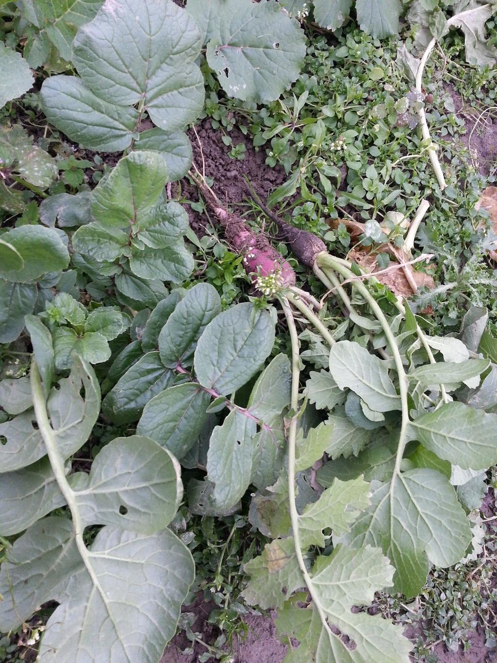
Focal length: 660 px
Q: Give me the depth of the spot at x=163, y=240.
A: 61.6 cm
Q: The bluish-green leaf at x=233, y=348 and the red radish root at x=250, y=246: which one is nearer to the camera?
A: the bluish-green leaf
Q: Say the depth of the long curved stem at x=291, y=459.
A: 62.3 cm
Q: The spot at x=382, y=86 is how far from the camera?
A: 83.1 cm
Q: How far is the long curved stem at x=291, y=459 located from the red radish root at x=250, y=246?
A: 24.3 cm
Q: Along the viewing direction, how far away is the spot at x=207, y=568?
A: 69.2 cm
Q: is the spot at x=113, y=68 further away than 100 cm from cam
A: no
